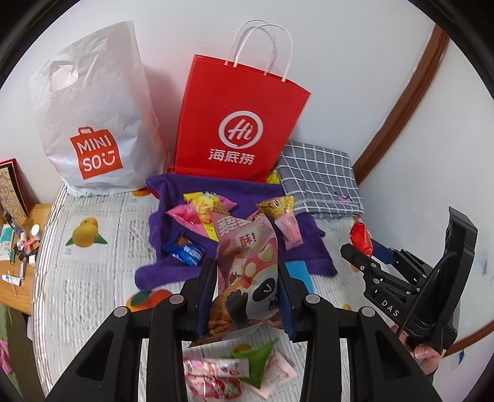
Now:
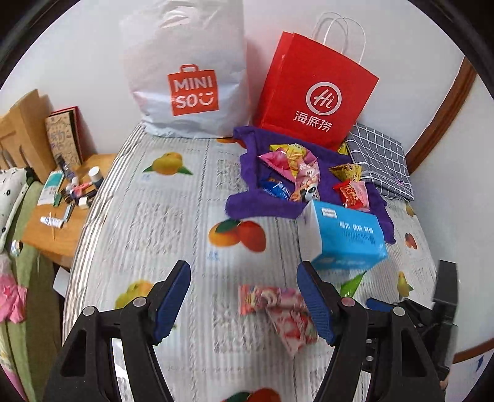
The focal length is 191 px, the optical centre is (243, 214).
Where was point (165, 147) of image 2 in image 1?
[84, 211]
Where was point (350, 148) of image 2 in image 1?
[281, 176]
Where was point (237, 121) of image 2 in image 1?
[147, 172]
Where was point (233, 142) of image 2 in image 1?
[148, 193]
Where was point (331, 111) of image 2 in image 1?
[251, 142]
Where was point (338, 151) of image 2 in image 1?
[268, 181]
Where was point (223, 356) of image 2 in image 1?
out of view
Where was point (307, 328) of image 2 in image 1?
[225, 389]
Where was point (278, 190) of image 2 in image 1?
[185, 255]
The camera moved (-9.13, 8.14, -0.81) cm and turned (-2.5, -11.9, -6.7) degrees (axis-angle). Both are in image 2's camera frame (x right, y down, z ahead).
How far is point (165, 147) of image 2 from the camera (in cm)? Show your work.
Same point in image 1: (84, 211)
Lens distortion: too large to triangulate
Depth ≈ 34.0 cm
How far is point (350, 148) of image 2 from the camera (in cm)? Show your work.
Same point in image 1: (281, 176)
Lens distortion: too large to triangulate
Depth ≈ 43.2 cm
